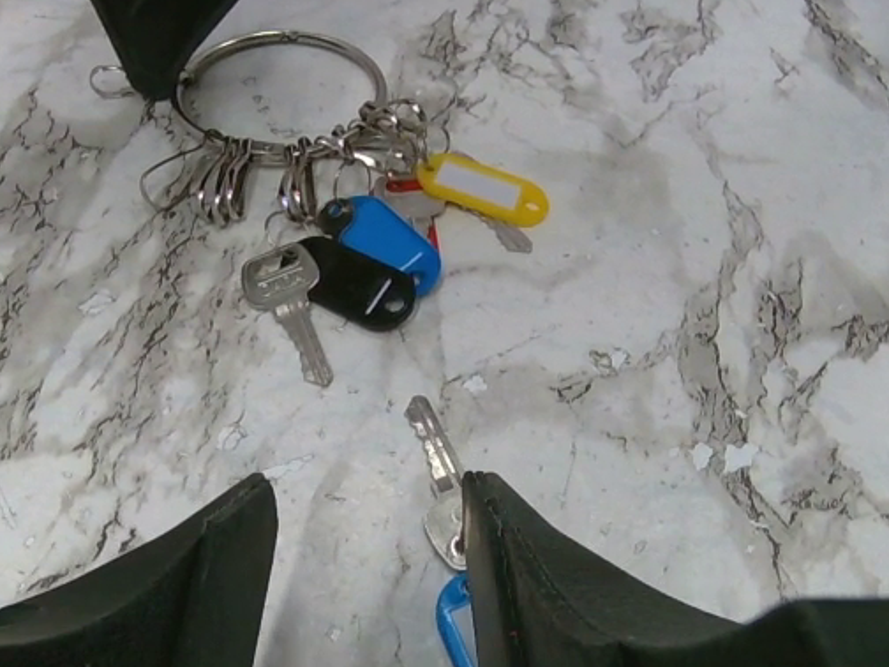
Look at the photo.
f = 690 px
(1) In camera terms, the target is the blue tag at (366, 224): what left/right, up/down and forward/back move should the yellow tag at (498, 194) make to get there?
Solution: left by 4.6 centimeters, down by 1.4 centimeters, back by 1.4 centimeters
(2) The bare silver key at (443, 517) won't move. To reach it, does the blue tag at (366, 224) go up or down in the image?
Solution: down
